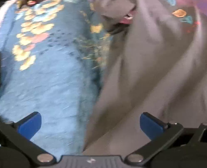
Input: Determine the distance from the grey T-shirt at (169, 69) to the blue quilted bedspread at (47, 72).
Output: approx. 234 mm
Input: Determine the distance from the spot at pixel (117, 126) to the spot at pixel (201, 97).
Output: approx. 127 mm
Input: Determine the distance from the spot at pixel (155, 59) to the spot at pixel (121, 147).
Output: approx. 146 mm
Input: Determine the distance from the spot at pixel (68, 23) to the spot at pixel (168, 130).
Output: approx. 388 mm
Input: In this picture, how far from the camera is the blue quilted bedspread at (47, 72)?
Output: approx. 307 mm
